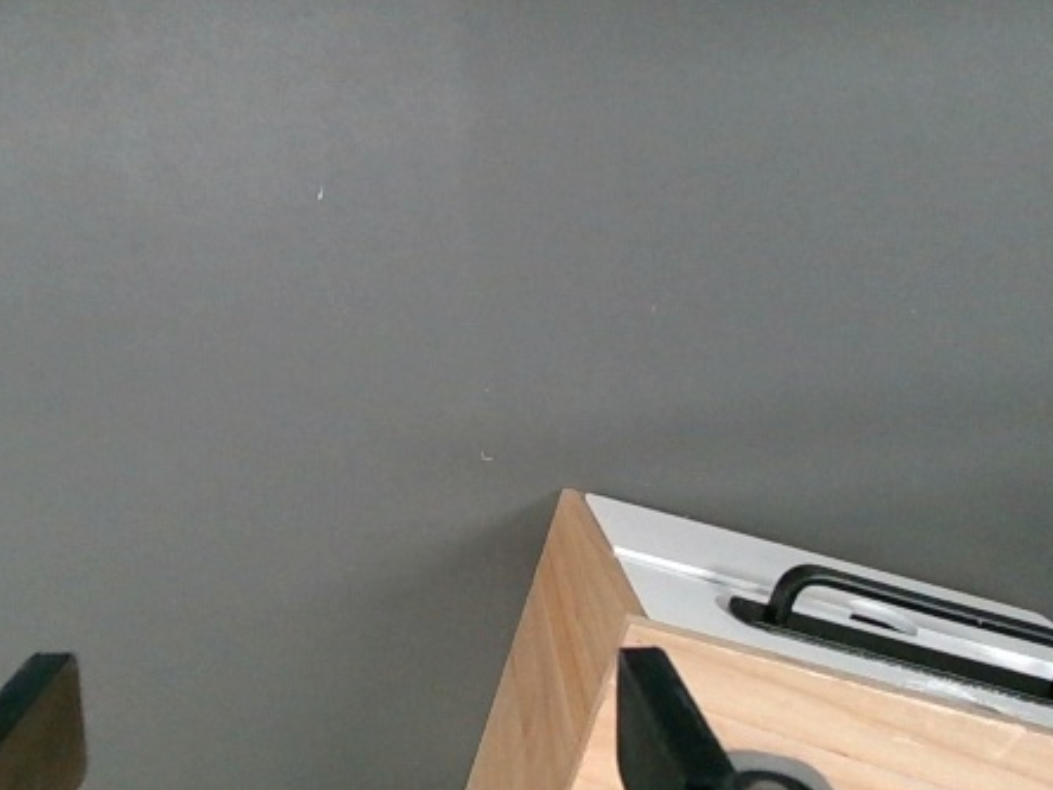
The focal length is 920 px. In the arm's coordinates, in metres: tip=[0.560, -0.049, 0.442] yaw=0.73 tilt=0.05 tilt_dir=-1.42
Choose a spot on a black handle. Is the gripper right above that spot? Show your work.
Black handle: at (807, 577)
Where the gripper would land: (415, 367)
Error right in the picture ≈ 0.200 m
Error up in the picture ≈ -0.087 m
Picture right, in the arm's axes = (cos(yaw), sin(yaw)) = (cos(0.73), sin(0.73)) = (0.745, 0.667)
Picture up, in the arm's axes = (-sin(yaw), cos(yaw)) = (-0.667, 0.745)
Move = error right × picture right + error up × picture up = 0.200 × (0.745, 0.667) + (-0.087) × (-0.667, 0.745) = (0.207, 0.069) m
Target = tip + move = (0.560, -0.049) + (0.207, 0.069) = (0.767, 0.020) m
Distance to move = √(0.207² + 0.069²) = 0.218 m
Lined up (within 0.02 m)? 0.218 ≥ 0.02, so no
